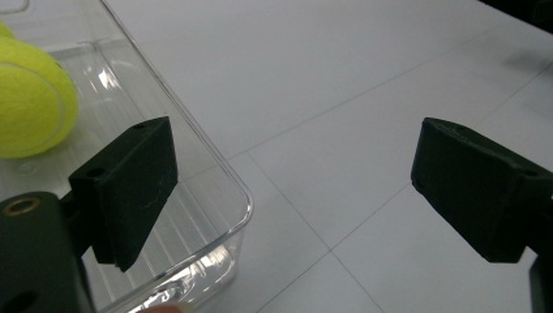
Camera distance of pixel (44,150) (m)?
0.167 m
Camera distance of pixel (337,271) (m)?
0.167 m
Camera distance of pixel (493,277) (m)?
0.181 m
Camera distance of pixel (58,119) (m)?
0.159 m
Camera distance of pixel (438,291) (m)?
0.169 m
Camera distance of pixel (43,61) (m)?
0.154 m
